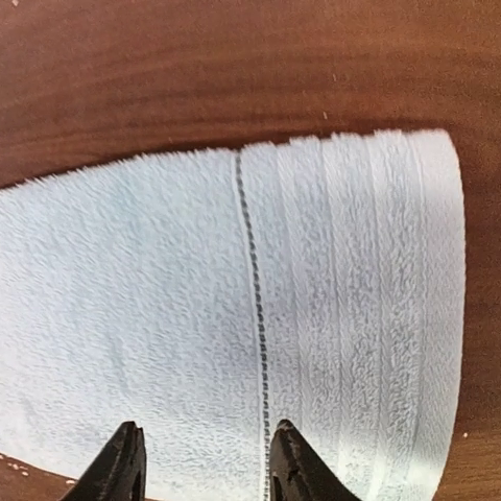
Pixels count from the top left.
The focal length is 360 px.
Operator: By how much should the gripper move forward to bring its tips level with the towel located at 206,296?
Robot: Roughly 53 mm ahead of the tips.
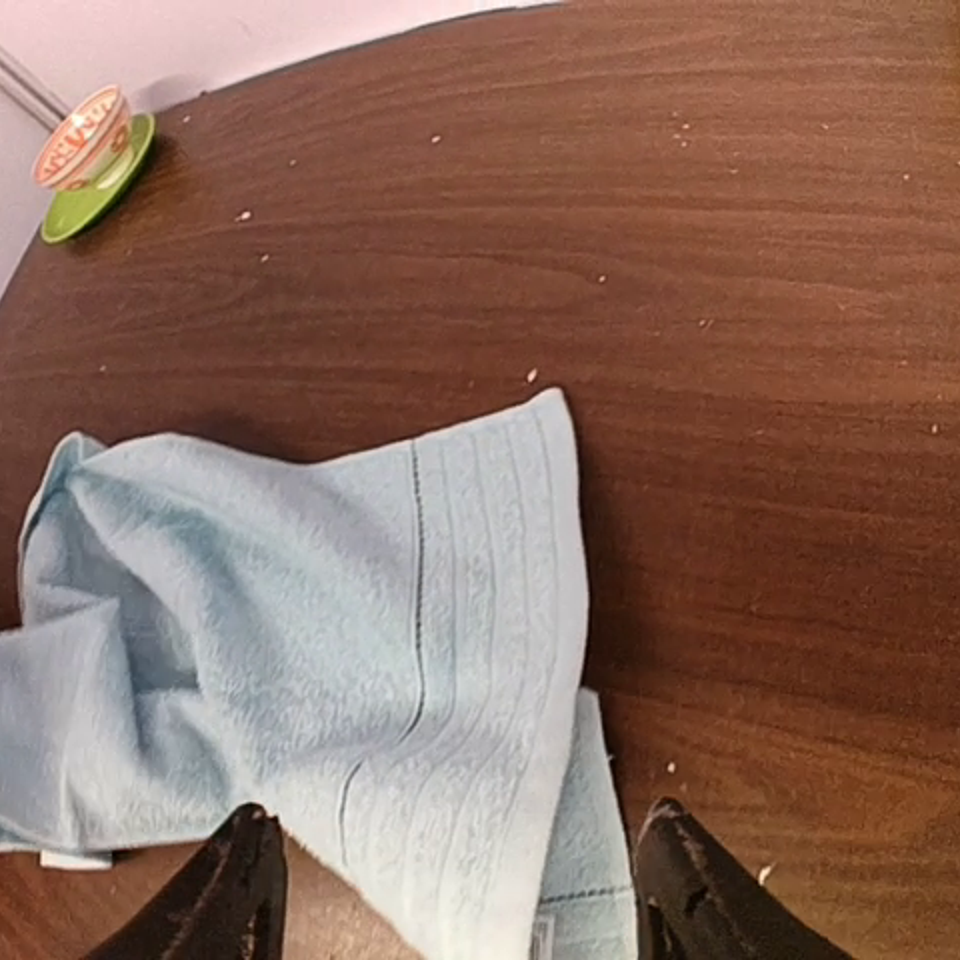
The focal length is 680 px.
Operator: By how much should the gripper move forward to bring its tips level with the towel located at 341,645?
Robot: Roughly 145 mm ahead of the tips.
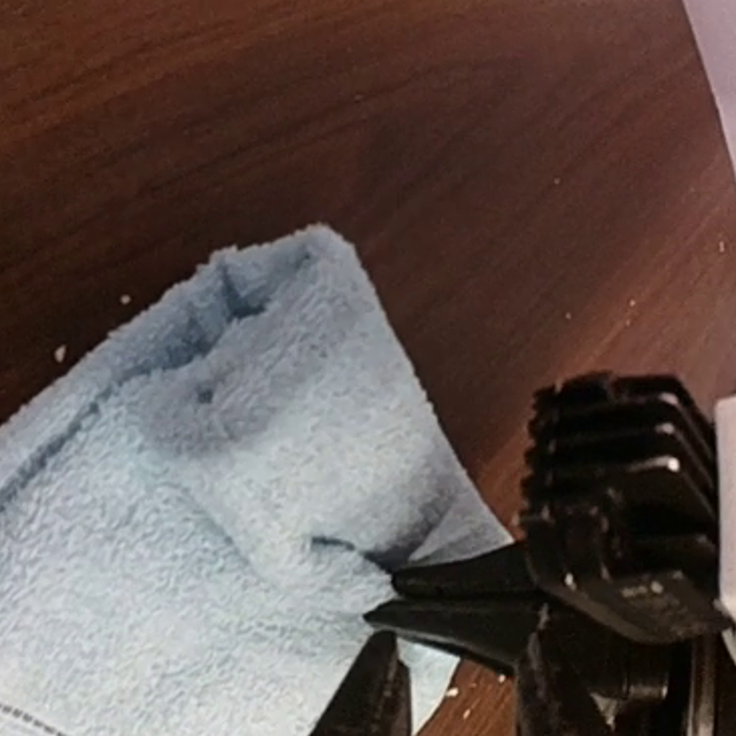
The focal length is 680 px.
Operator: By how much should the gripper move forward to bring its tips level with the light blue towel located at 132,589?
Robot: Roughly 32 mm ahead of the tips.
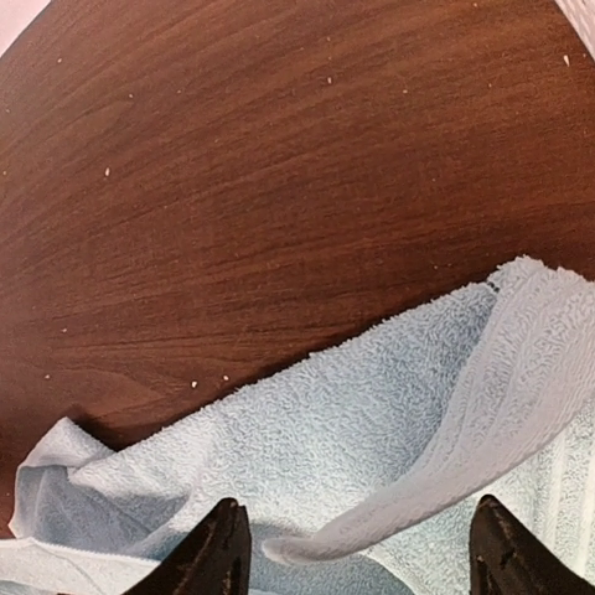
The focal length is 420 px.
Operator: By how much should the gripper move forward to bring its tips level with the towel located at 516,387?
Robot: Roughly 27 mm ahead of the tips.
